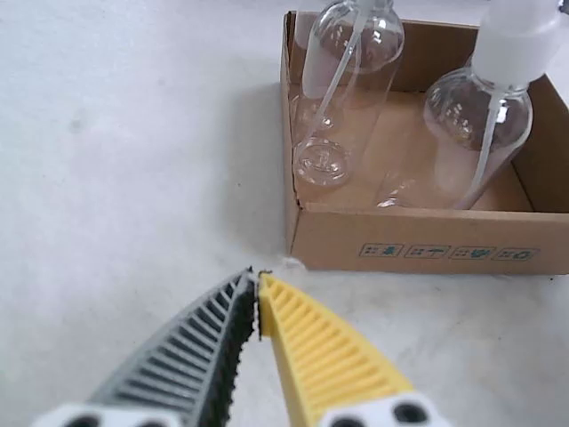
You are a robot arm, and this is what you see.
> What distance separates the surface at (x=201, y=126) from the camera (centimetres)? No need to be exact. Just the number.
34
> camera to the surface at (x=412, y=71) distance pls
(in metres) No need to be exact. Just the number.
0.36
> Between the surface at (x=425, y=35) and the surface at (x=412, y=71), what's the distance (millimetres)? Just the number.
34
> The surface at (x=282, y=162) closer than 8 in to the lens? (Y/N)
N
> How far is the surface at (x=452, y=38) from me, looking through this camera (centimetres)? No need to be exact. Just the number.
33
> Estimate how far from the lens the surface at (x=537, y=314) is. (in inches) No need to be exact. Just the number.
10
